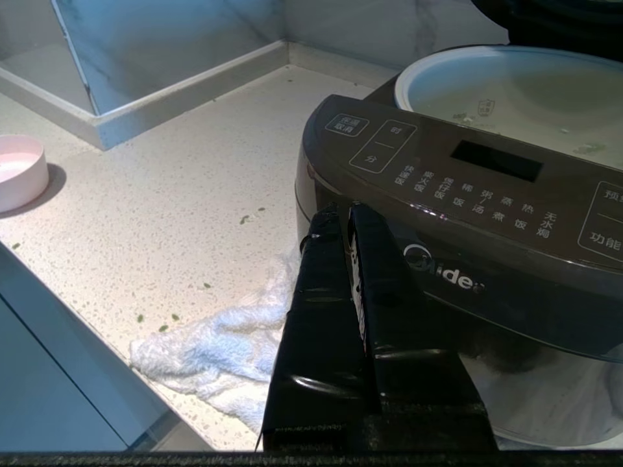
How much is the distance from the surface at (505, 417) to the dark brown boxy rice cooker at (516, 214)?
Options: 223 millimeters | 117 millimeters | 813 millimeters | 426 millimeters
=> 117 millimeters
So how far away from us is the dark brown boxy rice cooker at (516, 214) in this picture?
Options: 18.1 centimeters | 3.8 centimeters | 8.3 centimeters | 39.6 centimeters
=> 18.1 centimeters
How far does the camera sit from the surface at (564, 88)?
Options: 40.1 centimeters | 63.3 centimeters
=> 40.1 centimeters
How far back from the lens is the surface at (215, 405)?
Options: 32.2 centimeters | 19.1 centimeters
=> 32.2 centimeters
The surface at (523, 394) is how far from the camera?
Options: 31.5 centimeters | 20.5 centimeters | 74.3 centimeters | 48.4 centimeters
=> 20.5 centimeters
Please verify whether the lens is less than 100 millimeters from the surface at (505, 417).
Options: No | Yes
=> No
